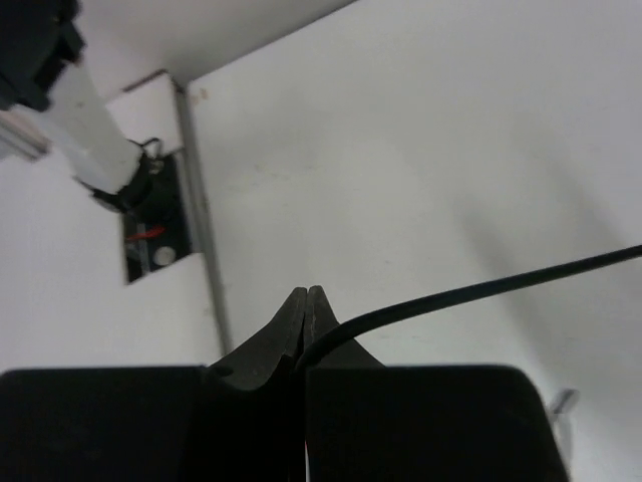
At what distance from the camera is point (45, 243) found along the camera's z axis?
66.4 centimetres

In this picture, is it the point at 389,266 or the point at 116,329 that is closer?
the point at 389,266

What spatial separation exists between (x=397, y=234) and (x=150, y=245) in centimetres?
36.2

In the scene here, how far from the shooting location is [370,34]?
2.039ft

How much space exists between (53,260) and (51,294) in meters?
0.061

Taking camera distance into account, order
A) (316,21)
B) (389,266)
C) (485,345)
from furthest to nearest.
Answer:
1. (316,21)
2. (389,266)
3. (485,345)

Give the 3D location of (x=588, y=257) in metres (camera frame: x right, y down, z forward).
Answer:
(0.276, 0.014, 0.408)

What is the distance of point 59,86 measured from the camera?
30.4 cm

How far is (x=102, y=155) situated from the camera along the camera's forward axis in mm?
421

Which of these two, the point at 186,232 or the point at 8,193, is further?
the point at 8,193

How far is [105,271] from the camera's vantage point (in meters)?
0.597

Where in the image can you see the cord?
[471, 291]

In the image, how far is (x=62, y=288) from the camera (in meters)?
0.612

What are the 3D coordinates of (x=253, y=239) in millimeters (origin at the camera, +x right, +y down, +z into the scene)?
(-96, -6, 544)

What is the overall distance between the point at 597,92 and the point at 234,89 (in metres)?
0.527

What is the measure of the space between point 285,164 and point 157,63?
37.3 cm

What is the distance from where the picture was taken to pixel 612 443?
34.6 centimetres

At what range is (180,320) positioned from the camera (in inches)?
20.64
